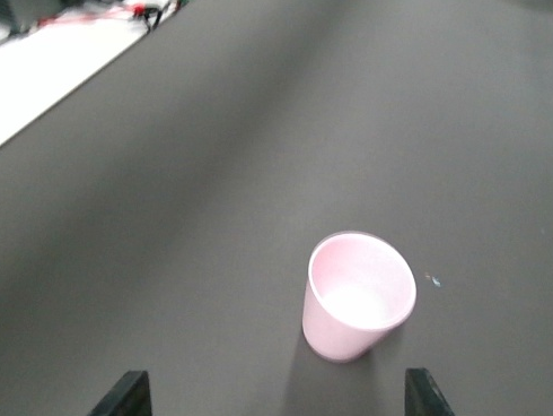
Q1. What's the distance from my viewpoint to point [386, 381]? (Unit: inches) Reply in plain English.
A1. The range from the camera to point [386, 381] is 13.1 in.

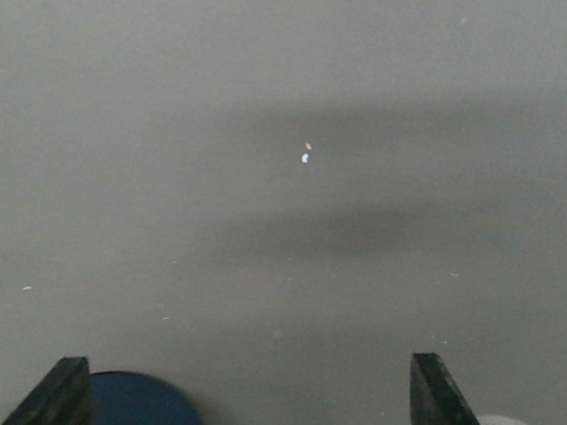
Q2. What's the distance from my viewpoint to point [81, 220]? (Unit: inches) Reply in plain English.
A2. The range from the camera to point [81, 220] is 16.3 in.

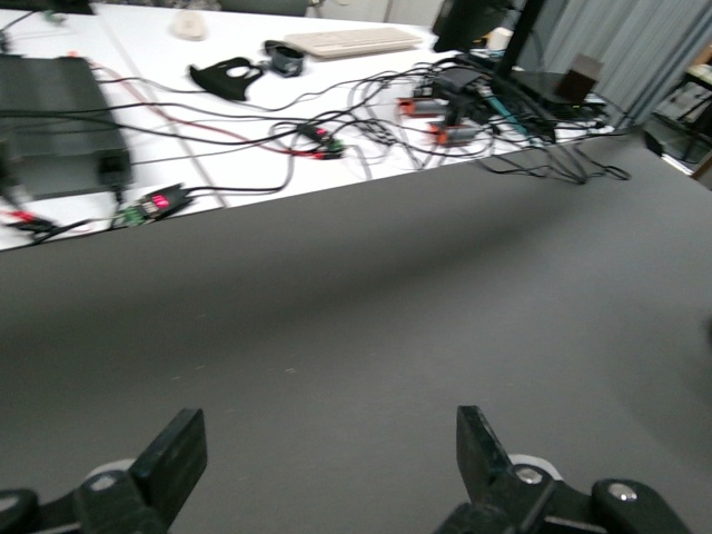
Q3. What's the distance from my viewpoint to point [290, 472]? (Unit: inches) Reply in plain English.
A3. The range from the camera to point [290, 472] is 14.4 in.

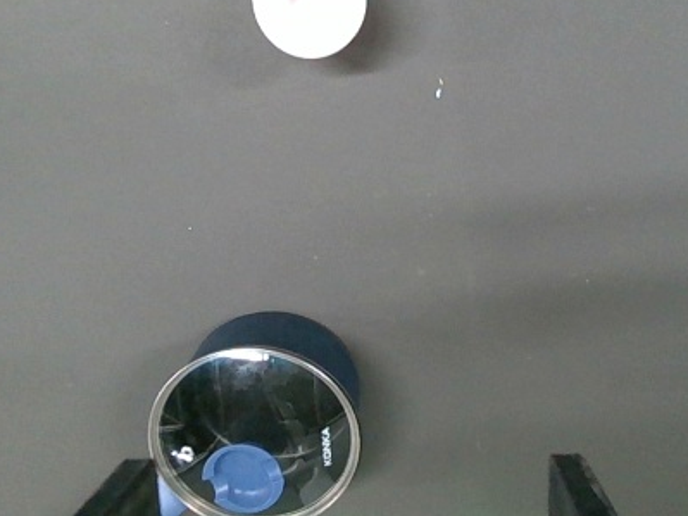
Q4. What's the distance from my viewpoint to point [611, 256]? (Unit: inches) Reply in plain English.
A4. The range from the camera to point [611, 256] is 22.3 in.

